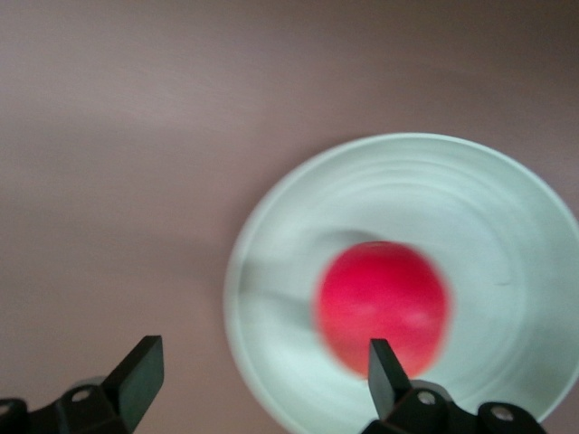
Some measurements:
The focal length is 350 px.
The depth of the point at (319, 238) is 248 mm.
The estimated depth of the point at (392, 182) from the camera is 235 mm.
Of the pair the point at (79, 309) and the point at (196, 36), the one farther out is the point at (79, 309).
The distance between the lens and the point at (50, 164) is 264 mm.
The point at (392, 182) and the point at (79, 309) are 264 mm apart.
Judging by eye, the point at (267, 193) is 251 mm from the camera.
The point at (74, 145) appears at a camera distance of 260 mm.
